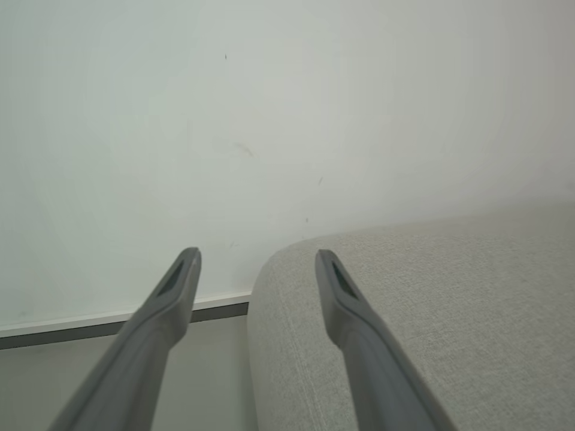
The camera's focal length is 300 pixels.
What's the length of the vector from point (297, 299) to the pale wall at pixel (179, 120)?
0.399 m.

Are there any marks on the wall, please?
Yes, a few small ones.

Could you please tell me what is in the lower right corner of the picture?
A grey, fabric-covered piece, possibly upholstered furniture.

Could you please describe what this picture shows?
Two grey gripper fingers reach into view in front of a rounded, light grey fabric-covered surface, with a pale, slightly marked wall behind it.

